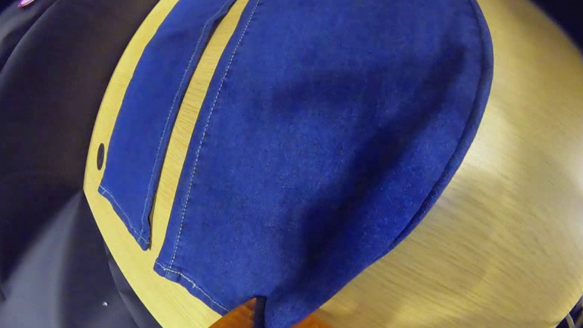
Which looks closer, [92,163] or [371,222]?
[371,222]

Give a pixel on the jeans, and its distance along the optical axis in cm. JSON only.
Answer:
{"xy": [317, 117], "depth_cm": 11.9}

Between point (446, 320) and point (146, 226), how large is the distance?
0.275 meters

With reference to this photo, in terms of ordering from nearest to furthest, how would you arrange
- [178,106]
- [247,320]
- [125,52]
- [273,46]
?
[247,320] → [273,46] → [178,106] → [125,52]

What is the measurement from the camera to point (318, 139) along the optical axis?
11.8 centimetres

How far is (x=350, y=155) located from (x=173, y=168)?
0.162 m

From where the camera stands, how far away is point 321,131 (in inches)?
4.63

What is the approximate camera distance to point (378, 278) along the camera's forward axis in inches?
3.78

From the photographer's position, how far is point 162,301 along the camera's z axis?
0.641 ft

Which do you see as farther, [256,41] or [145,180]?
[145,180]

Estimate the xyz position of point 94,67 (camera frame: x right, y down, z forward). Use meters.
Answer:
(-0.416, -0.266, 0.343)

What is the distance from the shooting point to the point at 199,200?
0.160 metres

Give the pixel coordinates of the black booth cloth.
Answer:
[21,205]

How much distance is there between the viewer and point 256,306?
10.5 centimetres

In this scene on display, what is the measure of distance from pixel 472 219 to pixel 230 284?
151mm

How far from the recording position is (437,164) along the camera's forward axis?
0.277 feet

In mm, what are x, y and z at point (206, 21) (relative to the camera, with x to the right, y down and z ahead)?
(-81, -172, 193)

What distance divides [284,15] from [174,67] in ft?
0.454

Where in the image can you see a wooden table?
[509,234]

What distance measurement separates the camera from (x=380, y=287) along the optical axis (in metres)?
0.095
